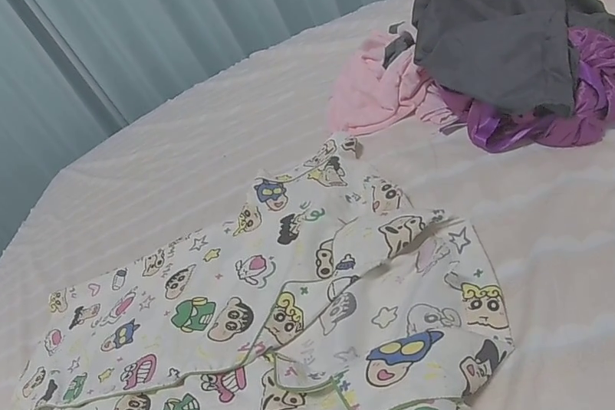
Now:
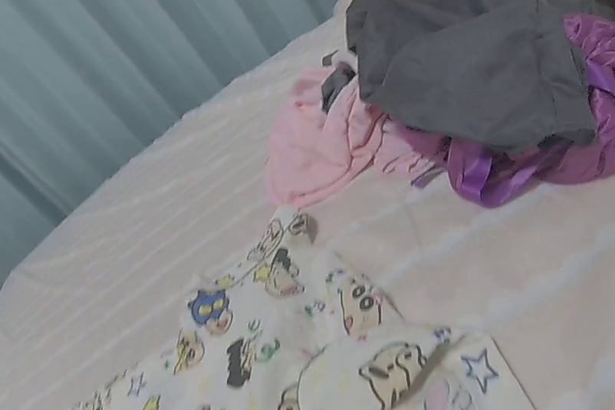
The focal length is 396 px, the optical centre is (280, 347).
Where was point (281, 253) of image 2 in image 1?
[333, 160]
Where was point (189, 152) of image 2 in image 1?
[257, 86]
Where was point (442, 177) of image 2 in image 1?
[462, 129]
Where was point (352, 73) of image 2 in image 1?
[411, 42]
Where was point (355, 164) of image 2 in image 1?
[400, 111]
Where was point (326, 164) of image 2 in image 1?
[378, 107]
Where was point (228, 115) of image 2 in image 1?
[297, 60]
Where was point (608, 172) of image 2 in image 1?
[583, 142]
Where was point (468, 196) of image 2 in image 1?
[478, 142]
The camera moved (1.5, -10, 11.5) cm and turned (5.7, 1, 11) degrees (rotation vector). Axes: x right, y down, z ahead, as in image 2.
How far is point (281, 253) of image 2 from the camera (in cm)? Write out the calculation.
In image 1: (333, 160)
Lens distortion: too large to triangulate
Depth ≈ 34.4 cm
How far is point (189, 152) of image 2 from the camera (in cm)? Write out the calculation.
In image 1: (257, 86)
Lens distortion: too large to triangulate
Depth ≈ 81.0 cm
